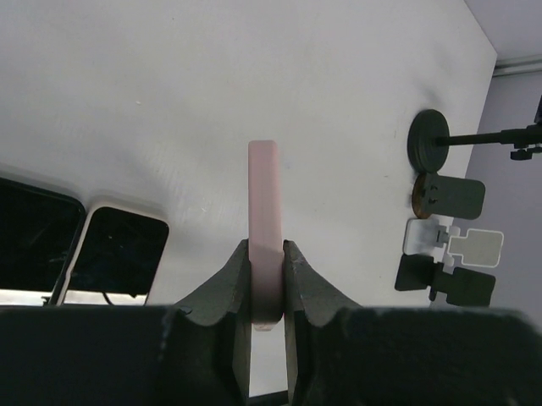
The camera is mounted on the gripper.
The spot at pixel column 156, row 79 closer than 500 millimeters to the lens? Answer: Yep
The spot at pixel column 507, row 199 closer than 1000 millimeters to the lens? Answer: Yep
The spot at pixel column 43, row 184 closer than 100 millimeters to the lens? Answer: Nope
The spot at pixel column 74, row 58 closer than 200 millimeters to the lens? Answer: Nope
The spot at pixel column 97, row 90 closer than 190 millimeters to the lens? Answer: Nope
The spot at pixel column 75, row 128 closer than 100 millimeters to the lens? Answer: Nope
